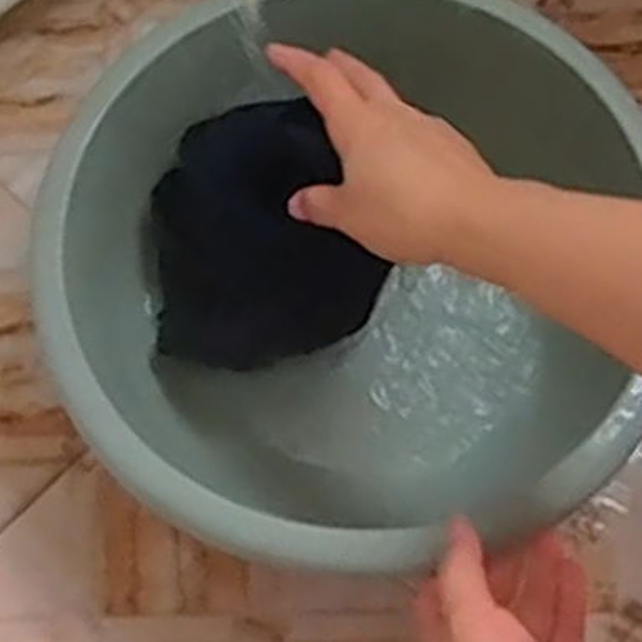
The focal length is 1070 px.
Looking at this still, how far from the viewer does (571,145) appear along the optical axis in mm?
608

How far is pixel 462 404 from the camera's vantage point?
0.661m

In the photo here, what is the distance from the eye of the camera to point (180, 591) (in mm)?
638

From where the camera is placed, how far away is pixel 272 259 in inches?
23.35

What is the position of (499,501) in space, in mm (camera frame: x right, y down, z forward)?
(104, 103, 642)

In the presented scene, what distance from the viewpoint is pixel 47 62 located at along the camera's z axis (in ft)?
2.412

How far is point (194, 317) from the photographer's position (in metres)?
0.630

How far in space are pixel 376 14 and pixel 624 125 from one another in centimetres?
15.9

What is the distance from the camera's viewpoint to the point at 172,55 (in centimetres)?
60.3

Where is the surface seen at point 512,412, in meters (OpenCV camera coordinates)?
(0.115, 0.054, 0.659)

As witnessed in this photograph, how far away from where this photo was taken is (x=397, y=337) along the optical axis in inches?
26.42

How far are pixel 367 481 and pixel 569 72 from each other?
26.4cm

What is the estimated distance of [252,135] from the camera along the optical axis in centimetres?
57.7

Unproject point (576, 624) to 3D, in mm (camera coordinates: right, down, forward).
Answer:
(113, 133, 494)

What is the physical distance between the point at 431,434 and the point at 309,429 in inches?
2.88
